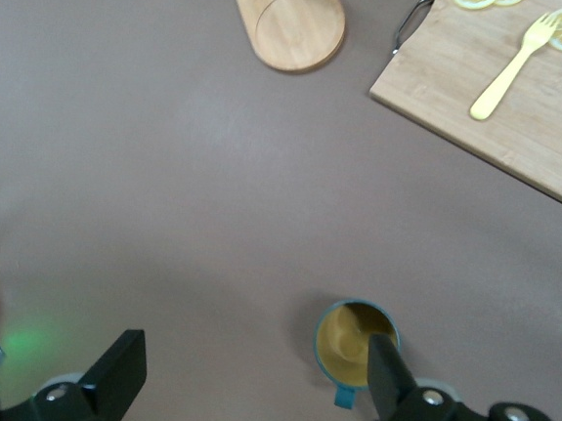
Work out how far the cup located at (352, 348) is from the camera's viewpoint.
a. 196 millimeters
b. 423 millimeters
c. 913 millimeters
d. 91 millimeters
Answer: b. 423 millimeters
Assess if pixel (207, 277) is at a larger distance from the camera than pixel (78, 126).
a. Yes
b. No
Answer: b. No
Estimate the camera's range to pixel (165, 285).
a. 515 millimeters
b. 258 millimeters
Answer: a. 515 millimeters
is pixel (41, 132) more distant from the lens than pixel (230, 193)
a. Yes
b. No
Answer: a. Yes
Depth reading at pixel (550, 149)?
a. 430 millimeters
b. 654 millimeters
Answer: a. 430 millimeters
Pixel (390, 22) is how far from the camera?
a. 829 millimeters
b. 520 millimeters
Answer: b. 520 millimeters
